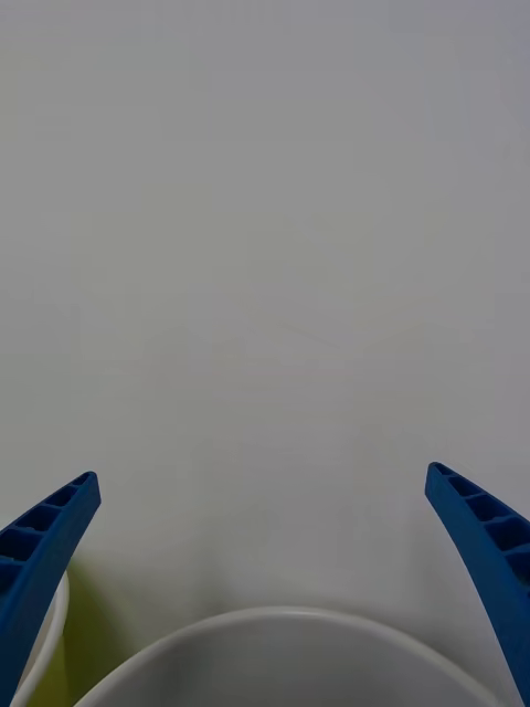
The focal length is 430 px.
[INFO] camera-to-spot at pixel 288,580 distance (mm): 221
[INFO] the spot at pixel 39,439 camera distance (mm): 248
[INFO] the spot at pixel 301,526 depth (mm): 209
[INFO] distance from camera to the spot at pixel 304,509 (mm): 206
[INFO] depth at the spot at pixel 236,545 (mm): 225
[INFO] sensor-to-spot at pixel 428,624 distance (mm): 203
